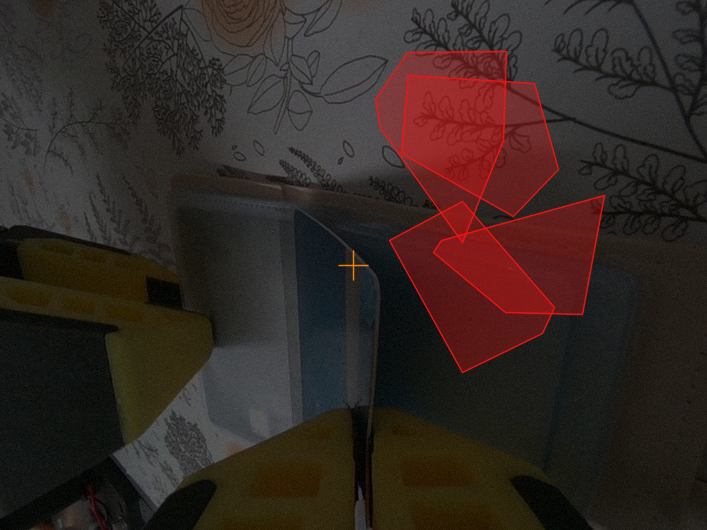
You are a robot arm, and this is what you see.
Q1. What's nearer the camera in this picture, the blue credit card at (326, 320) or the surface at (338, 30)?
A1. surface at (338, 30)

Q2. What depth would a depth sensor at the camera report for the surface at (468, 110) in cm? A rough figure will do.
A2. 8

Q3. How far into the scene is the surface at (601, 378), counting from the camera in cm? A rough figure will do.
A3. 8

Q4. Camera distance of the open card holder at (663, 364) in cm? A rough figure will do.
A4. 7

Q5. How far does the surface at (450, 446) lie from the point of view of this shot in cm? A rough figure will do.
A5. 7

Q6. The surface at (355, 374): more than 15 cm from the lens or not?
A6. nope

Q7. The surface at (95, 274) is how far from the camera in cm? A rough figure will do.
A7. 15

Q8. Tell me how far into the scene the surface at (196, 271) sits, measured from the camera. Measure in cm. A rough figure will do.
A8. 15

